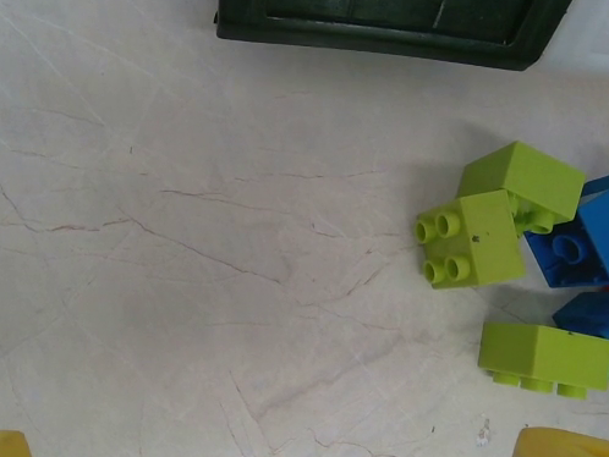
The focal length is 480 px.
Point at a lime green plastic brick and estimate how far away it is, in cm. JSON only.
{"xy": [533, 357], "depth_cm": 16.7}
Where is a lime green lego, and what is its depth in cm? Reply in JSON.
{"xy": [544, 187], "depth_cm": 17.3}
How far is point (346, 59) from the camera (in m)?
0.196
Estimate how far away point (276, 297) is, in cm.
18.3
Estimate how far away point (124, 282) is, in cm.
17.2
